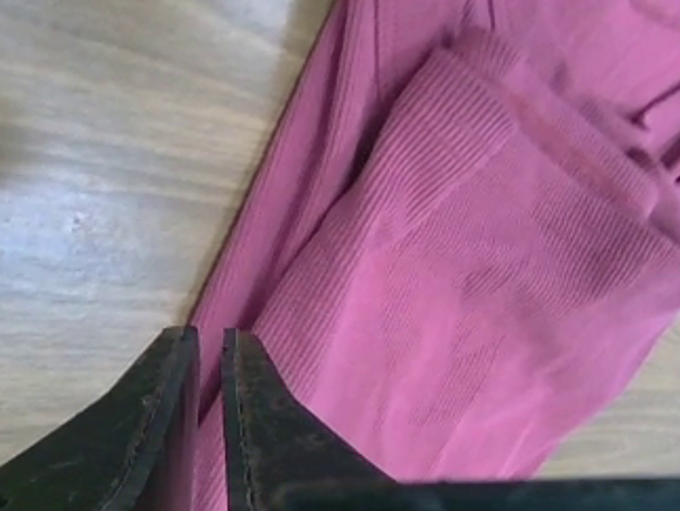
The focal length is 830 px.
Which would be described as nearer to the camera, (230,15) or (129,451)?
(129,451)

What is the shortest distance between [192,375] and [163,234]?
91 millimetres

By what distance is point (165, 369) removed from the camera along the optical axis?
11.5cm

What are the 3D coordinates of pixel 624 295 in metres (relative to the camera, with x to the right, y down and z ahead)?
(0.092, 0.013, 0.282)

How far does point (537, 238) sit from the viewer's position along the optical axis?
0.268 metres

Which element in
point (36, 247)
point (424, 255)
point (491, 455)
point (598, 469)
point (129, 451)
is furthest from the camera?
point (598, 469)

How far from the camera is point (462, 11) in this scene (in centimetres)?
22.9

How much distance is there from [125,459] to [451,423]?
21.4 centimetres

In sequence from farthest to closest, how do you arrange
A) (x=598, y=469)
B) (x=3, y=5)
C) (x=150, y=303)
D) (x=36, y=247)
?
(x=598, y=469), (x=150, y=303), (x=36, y=247), (x=3, y=5)

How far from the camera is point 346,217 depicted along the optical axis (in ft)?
0.704

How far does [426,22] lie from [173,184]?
0.079 m

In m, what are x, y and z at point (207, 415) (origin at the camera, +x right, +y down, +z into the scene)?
(-0.016, 0.019, 0.098)

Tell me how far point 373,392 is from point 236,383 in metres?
0.152

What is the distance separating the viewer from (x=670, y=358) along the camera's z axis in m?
0.415

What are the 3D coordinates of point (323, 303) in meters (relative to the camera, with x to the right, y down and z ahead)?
(-0.005, 0.013, 0.215)

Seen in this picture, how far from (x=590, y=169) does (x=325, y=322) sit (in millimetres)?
105

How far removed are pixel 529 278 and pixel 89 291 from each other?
0.145 metres

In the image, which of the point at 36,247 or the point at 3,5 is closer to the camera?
the point at 3,5

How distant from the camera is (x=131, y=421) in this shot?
3.73 inches

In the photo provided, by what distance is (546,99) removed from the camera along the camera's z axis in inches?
9.69

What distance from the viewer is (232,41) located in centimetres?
19.2

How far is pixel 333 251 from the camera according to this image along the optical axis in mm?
214

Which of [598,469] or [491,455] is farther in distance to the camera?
[598,469]
